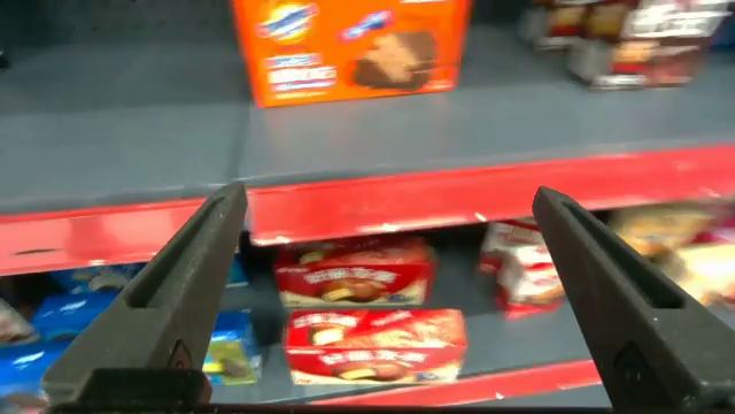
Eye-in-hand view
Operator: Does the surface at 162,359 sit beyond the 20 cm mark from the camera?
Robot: No
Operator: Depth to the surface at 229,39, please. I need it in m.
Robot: 0.409 m
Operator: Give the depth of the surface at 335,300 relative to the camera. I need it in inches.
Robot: 22.7 in
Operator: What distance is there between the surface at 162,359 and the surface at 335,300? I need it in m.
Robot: 0.520 m
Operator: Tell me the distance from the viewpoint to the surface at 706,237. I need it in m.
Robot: 0.573 m
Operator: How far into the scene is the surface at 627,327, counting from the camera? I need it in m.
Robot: 0.079 m
